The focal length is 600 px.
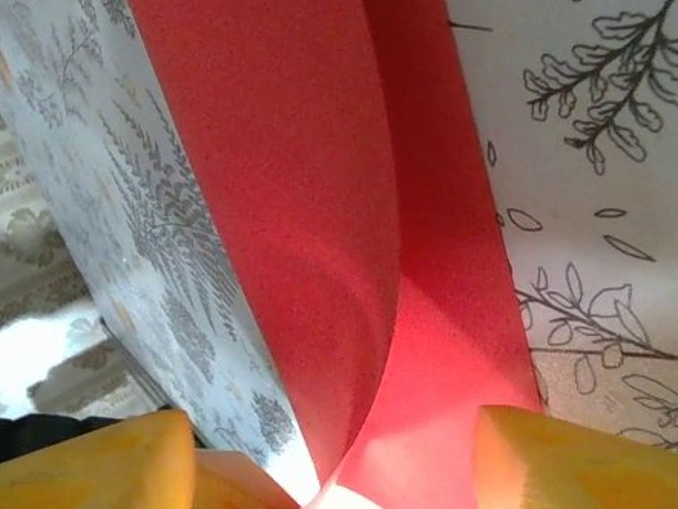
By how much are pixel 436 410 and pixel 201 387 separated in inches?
9.59

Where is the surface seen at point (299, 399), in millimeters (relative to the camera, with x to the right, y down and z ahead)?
(-12, 45, 192)

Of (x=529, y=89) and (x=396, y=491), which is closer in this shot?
(x=529, y=89)

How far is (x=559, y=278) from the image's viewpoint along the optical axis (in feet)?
0.26

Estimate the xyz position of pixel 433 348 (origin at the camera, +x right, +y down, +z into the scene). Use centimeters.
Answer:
(1.7, 1.7, 11.2)

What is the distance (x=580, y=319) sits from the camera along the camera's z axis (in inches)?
3.14

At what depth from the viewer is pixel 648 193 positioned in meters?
0.06

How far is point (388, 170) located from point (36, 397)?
70.3 centimetres

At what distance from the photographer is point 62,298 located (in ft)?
2.21

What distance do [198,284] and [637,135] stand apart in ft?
0.64

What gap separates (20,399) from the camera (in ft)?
2.19

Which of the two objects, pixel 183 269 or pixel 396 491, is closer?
pixel 396 491

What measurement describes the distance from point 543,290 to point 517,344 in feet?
0.04

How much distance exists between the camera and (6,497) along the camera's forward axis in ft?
0.23

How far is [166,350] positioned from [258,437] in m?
0.12

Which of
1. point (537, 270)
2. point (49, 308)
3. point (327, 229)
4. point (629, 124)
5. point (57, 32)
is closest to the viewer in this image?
point (629, 124)

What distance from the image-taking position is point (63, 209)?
47.5 centimetres

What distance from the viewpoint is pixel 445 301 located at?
0.10 m

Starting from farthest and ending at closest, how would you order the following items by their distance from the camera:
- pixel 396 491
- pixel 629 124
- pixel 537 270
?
pixel 396 491, pixel 537 270, pixel 629 124

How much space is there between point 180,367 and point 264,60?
296mm

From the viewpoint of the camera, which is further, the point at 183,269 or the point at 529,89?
the point at 183,269

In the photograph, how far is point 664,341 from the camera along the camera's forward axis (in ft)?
0.23

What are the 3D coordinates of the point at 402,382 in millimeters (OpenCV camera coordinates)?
(13, 27, 129)
